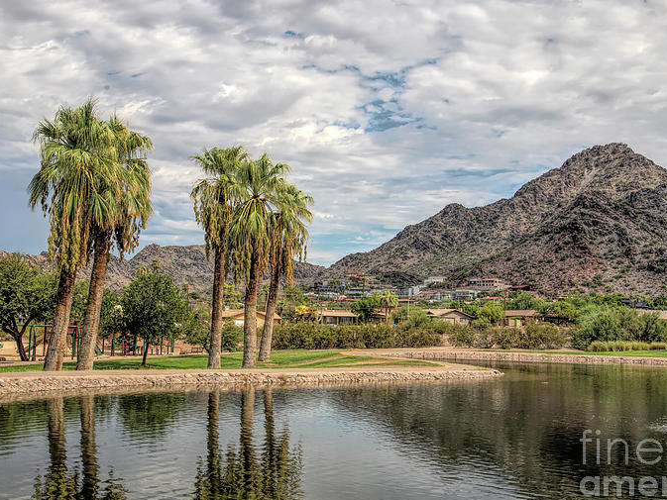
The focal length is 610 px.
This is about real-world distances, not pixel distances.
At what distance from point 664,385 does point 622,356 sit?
26468 millimetres

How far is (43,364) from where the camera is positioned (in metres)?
38.6

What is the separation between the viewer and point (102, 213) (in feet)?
114

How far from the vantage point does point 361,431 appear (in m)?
24.1

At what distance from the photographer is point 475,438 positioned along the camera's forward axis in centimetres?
2308

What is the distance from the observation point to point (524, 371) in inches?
2088

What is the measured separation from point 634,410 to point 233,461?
70.9ft

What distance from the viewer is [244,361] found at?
40998 millimetres

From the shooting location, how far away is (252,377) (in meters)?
37.1

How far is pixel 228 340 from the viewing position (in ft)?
212

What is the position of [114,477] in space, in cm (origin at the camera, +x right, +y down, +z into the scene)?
(-583, 606, 1624)

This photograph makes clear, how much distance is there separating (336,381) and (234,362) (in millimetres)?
10087

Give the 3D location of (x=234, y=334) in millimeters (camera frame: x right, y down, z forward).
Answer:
(-10674, 9031, 65549)

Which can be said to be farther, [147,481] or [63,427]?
[63,427]

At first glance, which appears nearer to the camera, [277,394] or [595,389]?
[277,394]

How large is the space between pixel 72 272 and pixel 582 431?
27.9 metres

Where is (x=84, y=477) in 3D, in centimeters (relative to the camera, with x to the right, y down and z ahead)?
(-660, 603, 1616)

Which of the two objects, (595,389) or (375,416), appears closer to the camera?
(375,416)

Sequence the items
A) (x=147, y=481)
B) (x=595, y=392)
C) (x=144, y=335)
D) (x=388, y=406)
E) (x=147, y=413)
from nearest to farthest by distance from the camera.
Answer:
(x=147, y=481) < (x=147, y=413) < (x=388, y=406) < (x=595, y=392) < (x=144, y=335)

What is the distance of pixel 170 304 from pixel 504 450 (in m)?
34.1

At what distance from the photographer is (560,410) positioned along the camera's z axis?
99.3ft

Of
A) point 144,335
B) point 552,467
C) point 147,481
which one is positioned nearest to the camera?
point 147,481

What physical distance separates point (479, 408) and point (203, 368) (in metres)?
19.3
